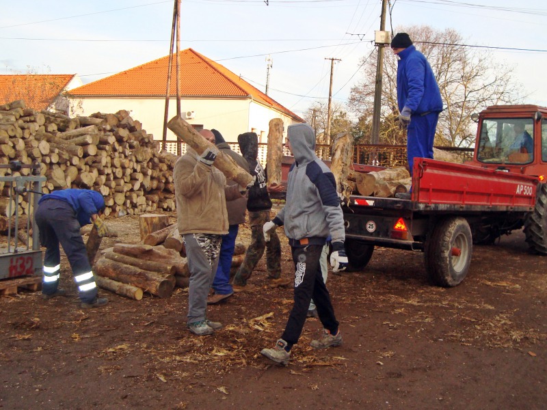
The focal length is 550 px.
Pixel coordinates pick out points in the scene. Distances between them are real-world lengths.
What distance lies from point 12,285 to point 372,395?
4.21 meters

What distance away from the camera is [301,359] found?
14.4 feet

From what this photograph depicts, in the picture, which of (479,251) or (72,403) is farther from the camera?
(479,251)

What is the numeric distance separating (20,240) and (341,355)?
6208mm

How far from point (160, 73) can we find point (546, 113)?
32907 millimetres

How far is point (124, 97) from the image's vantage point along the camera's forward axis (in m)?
37.3

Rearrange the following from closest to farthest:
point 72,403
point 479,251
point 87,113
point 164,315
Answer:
1. point 72,403
2. point 164,315
3. point 479,251
4. point 87,113

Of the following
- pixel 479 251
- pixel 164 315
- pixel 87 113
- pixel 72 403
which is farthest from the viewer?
pixel 87 113

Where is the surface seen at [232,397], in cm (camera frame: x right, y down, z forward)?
(-28, 129, 367)

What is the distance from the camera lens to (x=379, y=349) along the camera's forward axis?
4.73 m

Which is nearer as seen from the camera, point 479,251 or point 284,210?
point 284,210

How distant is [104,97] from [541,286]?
34979mm

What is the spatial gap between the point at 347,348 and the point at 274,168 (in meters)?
2.81

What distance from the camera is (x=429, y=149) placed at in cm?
701

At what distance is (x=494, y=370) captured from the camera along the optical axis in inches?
170

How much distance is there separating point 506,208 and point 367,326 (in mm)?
3891

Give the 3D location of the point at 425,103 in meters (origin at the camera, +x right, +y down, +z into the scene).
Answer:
(1.88, -1.25, 6.76)

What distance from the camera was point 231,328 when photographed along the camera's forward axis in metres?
5.17

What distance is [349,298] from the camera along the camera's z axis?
6.54 meters

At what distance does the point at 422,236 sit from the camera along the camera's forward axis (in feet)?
22.6

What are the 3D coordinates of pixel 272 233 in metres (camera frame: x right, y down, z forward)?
(-0.01, 0.34, 6.50)

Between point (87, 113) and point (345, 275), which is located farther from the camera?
point (87, 113)

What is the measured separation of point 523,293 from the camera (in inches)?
279
